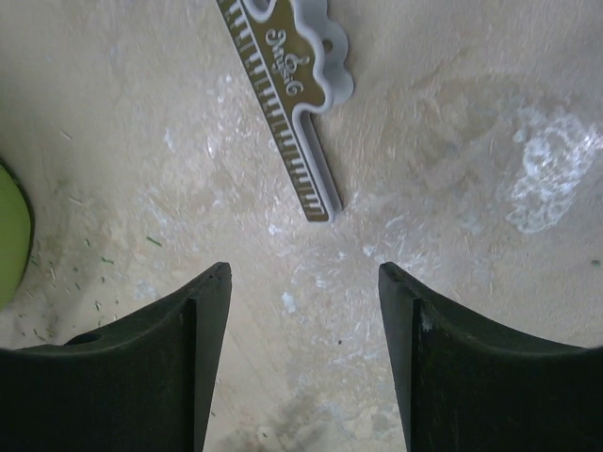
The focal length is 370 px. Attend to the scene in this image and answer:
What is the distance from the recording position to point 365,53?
149mm

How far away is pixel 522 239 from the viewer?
162 millimetres

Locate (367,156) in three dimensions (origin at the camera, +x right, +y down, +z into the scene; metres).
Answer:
(0.027, -0.034, 0.169)

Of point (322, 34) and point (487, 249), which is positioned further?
point (487, 249)

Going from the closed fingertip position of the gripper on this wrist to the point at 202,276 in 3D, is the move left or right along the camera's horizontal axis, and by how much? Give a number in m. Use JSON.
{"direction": "left", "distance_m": 0.036}

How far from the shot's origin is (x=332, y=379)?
256mm

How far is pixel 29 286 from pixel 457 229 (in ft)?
1.25

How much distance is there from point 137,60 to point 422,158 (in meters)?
0.15

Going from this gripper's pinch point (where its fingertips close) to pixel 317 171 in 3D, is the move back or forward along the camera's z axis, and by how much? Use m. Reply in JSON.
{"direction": "forward", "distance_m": 0.023}

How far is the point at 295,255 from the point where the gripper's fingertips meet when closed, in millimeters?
64

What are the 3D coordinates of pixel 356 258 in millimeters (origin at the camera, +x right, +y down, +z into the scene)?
(26, 15, 199)

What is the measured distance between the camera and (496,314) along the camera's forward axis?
0.18 meters

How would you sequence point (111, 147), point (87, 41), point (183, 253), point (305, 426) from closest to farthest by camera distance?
point (87, 41)
point (111, 147)
point (183, 253)
point (305, 426)

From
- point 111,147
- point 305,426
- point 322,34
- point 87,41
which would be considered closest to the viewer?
point 322,34

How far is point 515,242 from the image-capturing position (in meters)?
0.16

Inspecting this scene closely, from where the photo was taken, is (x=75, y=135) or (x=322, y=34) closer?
(x=322, y=34)

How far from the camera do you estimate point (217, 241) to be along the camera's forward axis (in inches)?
9.04

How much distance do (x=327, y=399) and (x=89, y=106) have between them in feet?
0.81

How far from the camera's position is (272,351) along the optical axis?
0.26 metres

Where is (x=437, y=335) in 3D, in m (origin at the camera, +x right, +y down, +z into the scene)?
(0.030, 0.024, 0.085)

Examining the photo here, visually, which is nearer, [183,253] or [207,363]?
[207,363]

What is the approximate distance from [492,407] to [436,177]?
0.12m

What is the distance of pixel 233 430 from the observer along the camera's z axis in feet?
1.12

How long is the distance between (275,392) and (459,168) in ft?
0.72

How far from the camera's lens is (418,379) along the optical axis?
0.10 metres

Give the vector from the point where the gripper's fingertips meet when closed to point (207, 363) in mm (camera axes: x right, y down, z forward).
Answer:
(-30, 26, -34)

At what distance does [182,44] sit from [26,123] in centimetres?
14.2
